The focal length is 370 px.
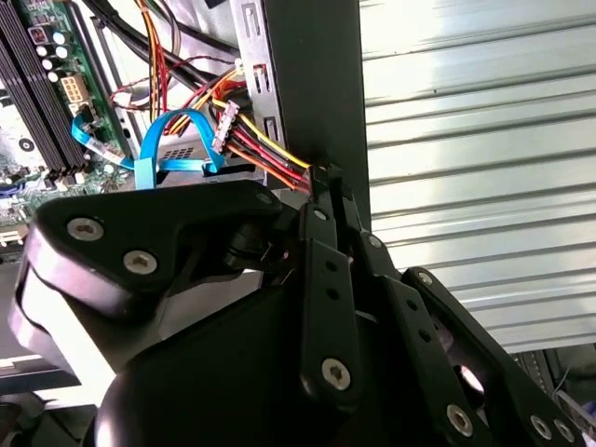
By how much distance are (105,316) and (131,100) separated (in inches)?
10.72

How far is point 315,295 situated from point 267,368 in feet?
0.061

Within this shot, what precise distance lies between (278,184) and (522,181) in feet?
1.022

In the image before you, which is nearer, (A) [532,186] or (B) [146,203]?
(B) [146,203]

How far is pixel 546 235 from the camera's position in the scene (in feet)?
1.344

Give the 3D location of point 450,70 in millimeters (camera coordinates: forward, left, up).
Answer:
(316, -133, 131)

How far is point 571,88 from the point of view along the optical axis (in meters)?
0.327

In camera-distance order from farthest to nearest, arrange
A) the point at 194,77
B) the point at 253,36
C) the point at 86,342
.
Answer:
the point at 194,77 > the point at 253,36 > the point at 86,342

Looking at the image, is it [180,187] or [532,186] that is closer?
[180,187]

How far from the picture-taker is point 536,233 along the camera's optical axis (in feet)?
1.338

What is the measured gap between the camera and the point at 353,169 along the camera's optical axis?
0.562 feet

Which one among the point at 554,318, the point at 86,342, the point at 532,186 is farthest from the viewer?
the point at 554,318

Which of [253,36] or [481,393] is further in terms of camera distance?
[253,36]

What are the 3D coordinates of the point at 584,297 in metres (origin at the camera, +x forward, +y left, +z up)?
(0.460, -0.363, -0.096)

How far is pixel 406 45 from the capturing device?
30.5cm

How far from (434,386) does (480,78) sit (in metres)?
0.323

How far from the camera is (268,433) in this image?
0.197 ft

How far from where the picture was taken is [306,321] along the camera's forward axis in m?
0.073

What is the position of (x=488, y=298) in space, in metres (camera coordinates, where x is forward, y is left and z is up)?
(0.458, -0.240, -0.096)

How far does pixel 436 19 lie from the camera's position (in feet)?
0.968

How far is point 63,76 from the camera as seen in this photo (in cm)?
28.5

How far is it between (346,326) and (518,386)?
4.9 cm

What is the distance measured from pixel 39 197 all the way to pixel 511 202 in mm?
473
